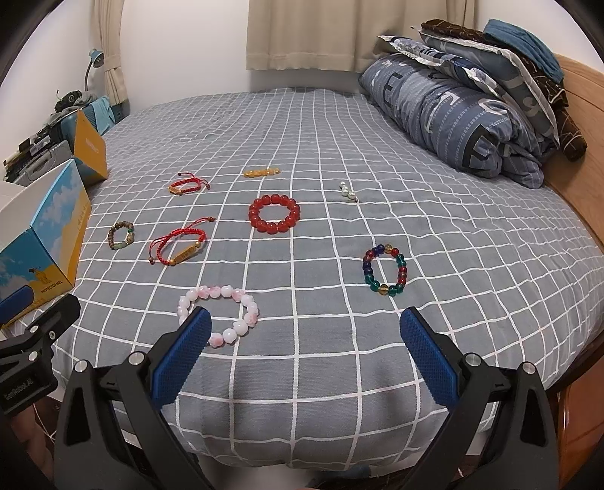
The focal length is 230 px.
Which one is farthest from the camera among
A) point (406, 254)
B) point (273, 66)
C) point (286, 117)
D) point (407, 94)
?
point (273, 66)

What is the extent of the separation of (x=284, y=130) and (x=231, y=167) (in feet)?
1.063

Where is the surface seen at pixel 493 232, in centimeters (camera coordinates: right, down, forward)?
(29.8, -2.0, 28.5)

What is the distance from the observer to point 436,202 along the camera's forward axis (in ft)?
1.111

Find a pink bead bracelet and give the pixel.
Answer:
(220, 314)

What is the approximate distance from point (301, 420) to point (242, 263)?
0.168 m

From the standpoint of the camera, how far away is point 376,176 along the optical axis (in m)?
0.401

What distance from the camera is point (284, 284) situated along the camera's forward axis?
226 millimetres

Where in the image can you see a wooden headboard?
[578, 94]

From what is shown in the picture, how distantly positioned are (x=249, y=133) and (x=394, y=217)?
0.541 m

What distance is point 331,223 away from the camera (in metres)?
0.299

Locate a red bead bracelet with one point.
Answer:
(273, 214)

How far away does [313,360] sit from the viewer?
166 mm

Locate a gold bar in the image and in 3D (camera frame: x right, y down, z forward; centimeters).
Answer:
[185, 254], at (-14.0, 1.0, 23.9)

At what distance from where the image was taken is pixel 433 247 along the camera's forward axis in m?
0.269

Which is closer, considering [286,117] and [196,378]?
[196,378]

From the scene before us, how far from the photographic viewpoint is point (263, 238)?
276 millimetres

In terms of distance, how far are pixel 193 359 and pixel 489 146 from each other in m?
0.608

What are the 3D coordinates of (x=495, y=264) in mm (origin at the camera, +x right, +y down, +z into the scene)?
(256, 26, 241)

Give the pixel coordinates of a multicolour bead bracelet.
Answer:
(384, 274)

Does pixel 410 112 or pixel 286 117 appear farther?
pixel 286 117

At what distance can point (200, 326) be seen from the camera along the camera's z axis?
3.65 inches
